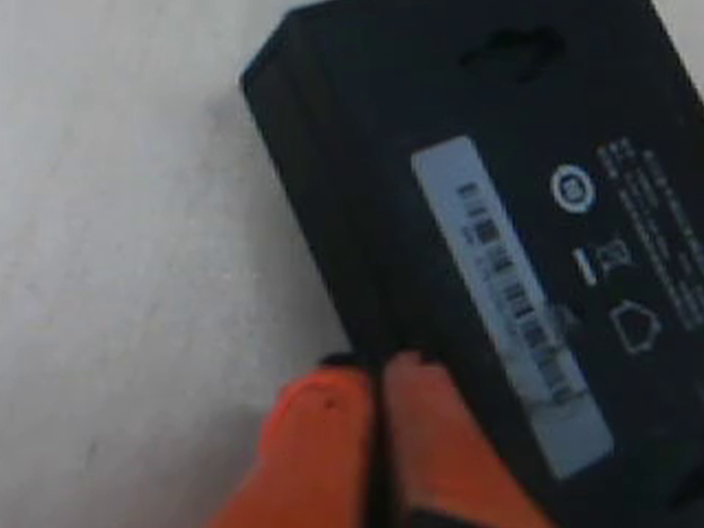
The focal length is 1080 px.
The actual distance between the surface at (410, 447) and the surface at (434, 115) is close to 3.8 centimetres.
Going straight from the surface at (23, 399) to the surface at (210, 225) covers 2.9 centimetres.
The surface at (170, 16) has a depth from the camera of 13.5 centimetres.
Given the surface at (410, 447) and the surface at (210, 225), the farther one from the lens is the surface at (210, 225).
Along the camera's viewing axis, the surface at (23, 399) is 12.1 centimetres out.
